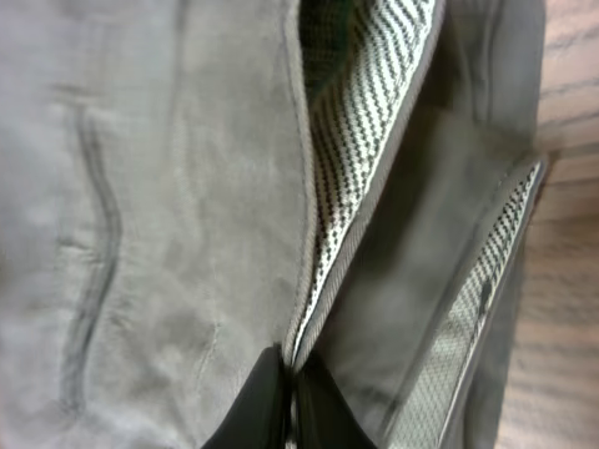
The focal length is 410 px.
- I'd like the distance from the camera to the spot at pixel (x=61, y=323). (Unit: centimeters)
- Roughly 25.4 cm
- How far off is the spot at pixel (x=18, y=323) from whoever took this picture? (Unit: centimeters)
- Roughly 28.5 cm
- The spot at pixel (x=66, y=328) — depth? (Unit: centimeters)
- Roughly 25.2 cm
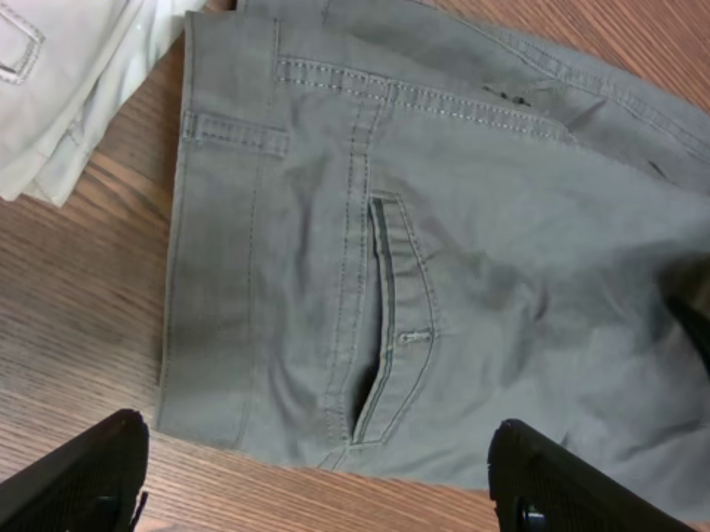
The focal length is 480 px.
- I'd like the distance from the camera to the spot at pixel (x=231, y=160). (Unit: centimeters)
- Roughly 19.5 cm
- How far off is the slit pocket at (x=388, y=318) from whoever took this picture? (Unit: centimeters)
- Roughly 22.2 cm
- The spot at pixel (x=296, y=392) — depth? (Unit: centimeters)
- Roughly 21.9 cm
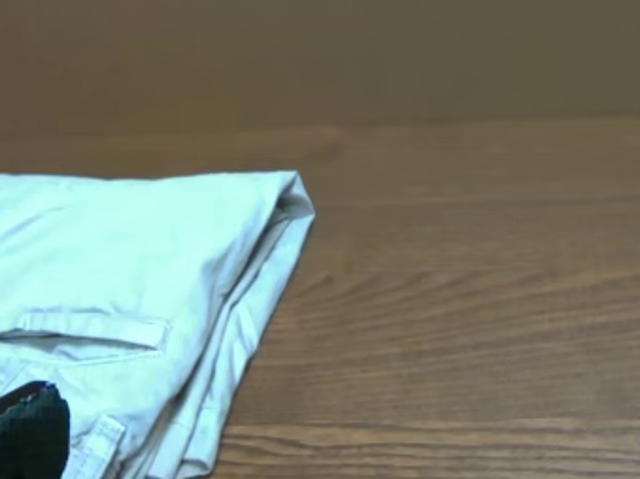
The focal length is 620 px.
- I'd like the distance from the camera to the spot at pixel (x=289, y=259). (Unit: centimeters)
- Roughly 41.3 cm
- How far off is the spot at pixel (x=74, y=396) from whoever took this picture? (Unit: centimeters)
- Roughly 29.1 cm
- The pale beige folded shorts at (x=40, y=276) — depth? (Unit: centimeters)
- Roughly 36.4 cm
